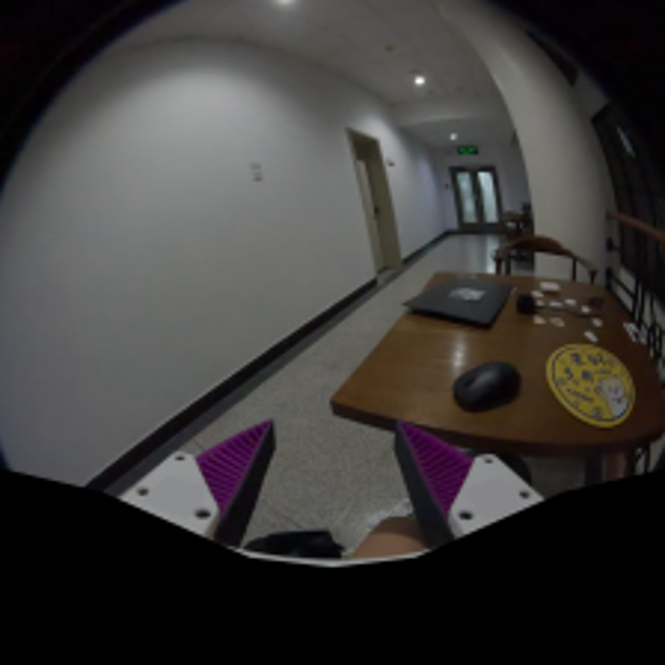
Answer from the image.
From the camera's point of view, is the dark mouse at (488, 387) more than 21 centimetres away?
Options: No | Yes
Yes
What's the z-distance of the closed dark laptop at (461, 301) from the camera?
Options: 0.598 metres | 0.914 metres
0.598 metres
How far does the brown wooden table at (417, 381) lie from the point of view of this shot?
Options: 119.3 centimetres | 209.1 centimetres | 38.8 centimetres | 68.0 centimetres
38.8 centimetres
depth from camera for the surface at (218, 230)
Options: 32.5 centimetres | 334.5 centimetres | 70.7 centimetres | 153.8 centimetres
153.8 centimetres
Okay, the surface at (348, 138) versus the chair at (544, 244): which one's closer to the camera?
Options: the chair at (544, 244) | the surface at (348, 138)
the chair at (544, 244)
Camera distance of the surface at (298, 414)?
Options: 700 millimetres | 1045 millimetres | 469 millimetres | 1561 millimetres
1561 millimetres
